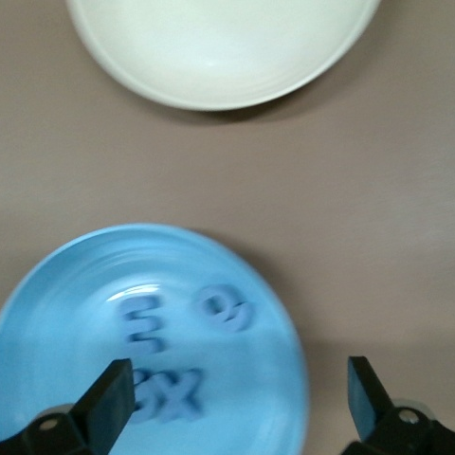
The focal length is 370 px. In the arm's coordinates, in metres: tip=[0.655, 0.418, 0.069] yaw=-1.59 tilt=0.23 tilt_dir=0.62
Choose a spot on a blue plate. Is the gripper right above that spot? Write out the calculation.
Blue plate: at (154, 294)
Going straight down, the gripper lands at: (263, 330)
Gap right in the image ~ -0.071 m
Gap up in the image ~ 0.023 m
Image right, in the arm's axes = (cos(yaw), sin(yaw)) = (cos(-1.59), sin(-1.59)) = (-0.019, -1.000)
Image up, in the arm's axes = (-sin(yaw), cos(yaw)) = (1.000, -0.019)
Move = gap right * image right + gap up * image up = -0.071 * (-0.019, -1.000) + 0.023 * (1.000, -0.019) = (0.024, 0.071) m
Target = tip + move = (0.655, 0.418) + (0.024, 0.071) = (0.679, 0.489) m
Length of the move = sqrt(0.024**2 + 0.071**2) = 0.075 m
Lined up (within 0.02 m)? 0.075 >= 0.02, so no
